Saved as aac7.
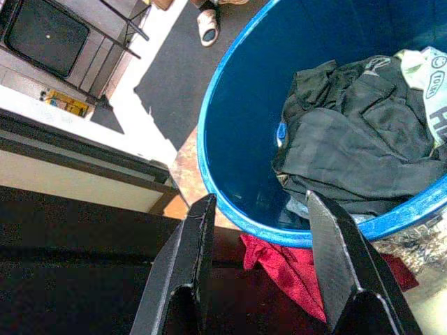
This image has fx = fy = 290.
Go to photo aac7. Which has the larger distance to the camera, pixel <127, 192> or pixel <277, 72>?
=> pixel <127, 192>
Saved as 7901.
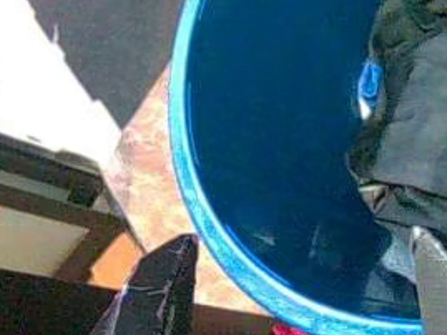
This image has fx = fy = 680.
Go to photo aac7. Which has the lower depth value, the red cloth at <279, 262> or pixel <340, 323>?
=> pixel <340, 323>
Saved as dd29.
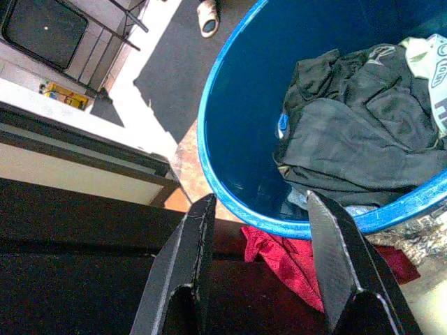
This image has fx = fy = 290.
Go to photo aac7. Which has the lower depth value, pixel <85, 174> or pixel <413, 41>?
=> pixel <413, 41>
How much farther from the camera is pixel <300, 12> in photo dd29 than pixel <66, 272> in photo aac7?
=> 0.103 meters
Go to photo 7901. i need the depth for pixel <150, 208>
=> 1.146 meters
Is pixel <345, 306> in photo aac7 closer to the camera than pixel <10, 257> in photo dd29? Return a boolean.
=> true
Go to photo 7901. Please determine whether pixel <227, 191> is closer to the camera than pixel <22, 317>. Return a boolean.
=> true
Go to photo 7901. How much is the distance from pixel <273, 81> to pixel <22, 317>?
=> 0.202 meters
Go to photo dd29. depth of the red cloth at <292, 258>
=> 0.429 meters
